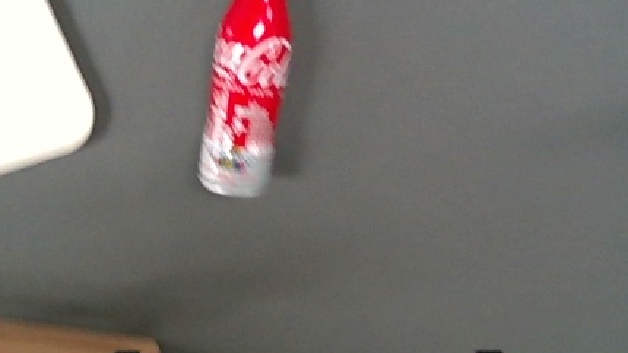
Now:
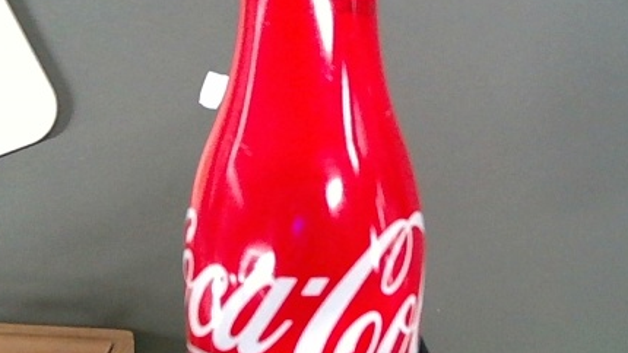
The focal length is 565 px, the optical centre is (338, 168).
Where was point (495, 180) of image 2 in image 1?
[548, 217]
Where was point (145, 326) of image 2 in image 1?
[169, 338]
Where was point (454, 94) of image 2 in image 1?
[511, 124]
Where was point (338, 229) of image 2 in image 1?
moved
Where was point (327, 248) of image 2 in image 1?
moved
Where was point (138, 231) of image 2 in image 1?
[169, 244]
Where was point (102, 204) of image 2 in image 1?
[135, 216]
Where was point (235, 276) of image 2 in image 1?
moved
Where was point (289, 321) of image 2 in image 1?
moved
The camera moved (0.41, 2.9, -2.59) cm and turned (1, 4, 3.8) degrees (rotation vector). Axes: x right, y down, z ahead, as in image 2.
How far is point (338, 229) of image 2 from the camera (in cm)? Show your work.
Same point in image 1: it moved, so can't triangulate
Depth ≈ 9.2 cm
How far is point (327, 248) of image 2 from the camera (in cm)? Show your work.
Same point in image 1: it moved, so can't triangulate
Depth ≈ 9.1 cm
